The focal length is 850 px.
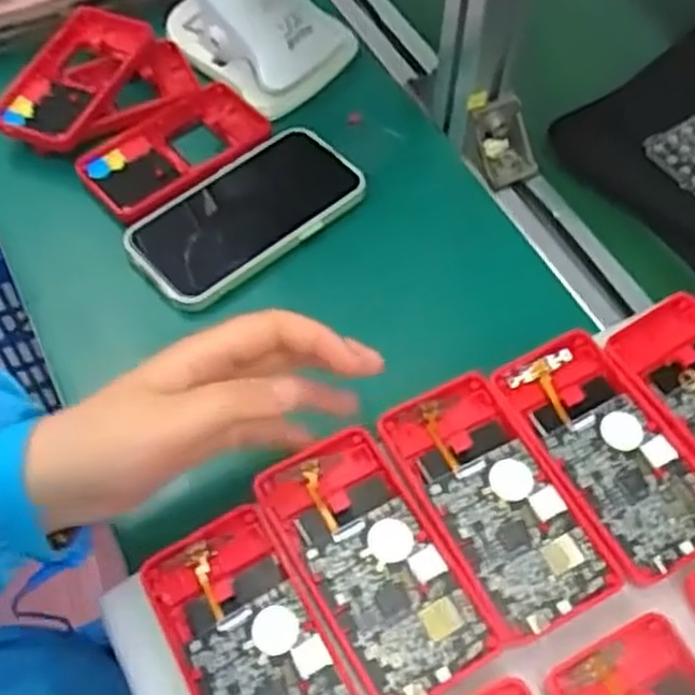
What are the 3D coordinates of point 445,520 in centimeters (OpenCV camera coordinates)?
(4.5, 8.0, 39.0)

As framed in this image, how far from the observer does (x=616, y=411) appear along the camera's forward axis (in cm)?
42.2

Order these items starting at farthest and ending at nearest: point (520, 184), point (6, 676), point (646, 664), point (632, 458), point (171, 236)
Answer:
point (171, 236)
point (520, 184)
point (6, 676)
point (632, 458)
point (646, 664)

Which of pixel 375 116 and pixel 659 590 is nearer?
pixel 659 590

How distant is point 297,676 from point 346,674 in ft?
0.07

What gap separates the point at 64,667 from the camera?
0.49 meters

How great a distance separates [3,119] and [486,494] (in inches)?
15.54

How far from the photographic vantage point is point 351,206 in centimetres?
56.2

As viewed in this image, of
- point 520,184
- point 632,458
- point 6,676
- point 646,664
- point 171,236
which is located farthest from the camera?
point 171,236

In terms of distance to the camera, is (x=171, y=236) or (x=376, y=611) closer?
(x=376, y=611)

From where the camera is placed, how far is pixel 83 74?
0.59 meters

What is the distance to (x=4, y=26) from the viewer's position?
60.4 cm

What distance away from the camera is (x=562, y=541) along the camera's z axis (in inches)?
15.08

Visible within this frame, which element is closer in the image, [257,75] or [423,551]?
[423,551]

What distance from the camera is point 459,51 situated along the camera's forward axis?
555mm

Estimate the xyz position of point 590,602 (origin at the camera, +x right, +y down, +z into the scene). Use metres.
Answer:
(0.106, 0.112, 0.371)

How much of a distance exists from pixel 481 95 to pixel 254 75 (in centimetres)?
15.9

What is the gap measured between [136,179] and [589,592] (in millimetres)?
373

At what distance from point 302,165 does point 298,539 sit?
32.0cm

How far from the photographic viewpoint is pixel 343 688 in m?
0.34

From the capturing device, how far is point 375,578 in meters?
0.37

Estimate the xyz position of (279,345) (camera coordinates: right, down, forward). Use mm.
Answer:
(-30, -1, 375)

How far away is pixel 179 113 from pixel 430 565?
0.37 m
